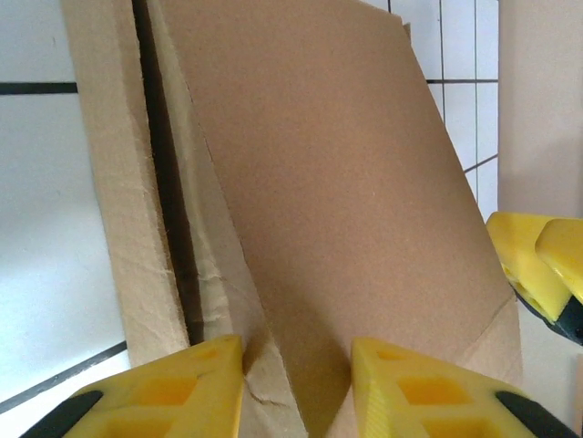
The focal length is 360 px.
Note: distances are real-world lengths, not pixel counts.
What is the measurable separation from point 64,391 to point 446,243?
160 millimetres

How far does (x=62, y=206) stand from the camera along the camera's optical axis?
0.127 metres

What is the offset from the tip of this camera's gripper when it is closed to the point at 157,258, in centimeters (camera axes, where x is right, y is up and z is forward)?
(-4.0, 2.3, 1.1)

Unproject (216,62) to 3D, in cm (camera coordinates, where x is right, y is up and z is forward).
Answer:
(-1.9, 4.1, 9.3)

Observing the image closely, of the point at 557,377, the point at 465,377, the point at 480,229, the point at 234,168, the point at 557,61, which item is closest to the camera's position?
the point at 465,377

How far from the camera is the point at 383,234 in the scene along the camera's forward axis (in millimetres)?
123

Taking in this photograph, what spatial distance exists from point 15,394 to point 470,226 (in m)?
0.193

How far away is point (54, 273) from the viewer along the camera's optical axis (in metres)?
0.126

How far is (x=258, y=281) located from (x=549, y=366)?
2.246 ft

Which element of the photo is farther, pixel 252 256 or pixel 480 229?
pixel 480 229

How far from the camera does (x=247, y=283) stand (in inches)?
3.36

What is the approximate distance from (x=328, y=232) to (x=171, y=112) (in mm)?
53

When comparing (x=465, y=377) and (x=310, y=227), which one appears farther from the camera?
(x=310, y=227)

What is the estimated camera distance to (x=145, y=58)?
0.306ft

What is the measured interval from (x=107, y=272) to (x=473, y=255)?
0.515ft

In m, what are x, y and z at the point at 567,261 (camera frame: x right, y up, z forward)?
(0.101, -0.015, 0.129)

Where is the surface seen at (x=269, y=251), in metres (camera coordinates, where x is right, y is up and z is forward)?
(-0.005, -0.007, 0.089)

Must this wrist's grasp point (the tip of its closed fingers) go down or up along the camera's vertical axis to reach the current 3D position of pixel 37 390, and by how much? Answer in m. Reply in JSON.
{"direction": "down", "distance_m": 0.025}

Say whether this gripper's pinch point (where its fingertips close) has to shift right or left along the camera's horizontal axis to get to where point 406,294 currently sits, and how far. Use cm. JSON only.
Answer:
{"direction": "right", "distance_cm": 3.8}

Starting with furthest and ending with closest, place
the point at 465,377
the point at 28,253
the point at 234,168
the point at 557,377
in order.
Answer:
the point at 557,377, the point at 28,253, the point at 234,168, the point at 465,377

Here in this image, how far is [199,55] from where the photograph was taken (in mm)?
90

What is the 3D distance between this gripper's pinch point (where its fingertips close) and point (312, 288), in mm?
17

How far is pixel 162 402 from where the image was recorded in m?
0.071

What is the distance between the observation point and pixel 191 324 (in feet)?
0.352

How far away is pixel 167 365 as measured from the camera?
74mm

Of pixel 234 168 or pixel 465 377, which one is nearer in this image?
pixel 465 377

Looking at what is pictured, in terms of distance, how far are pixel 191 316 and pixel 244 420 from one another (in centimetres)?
3.2
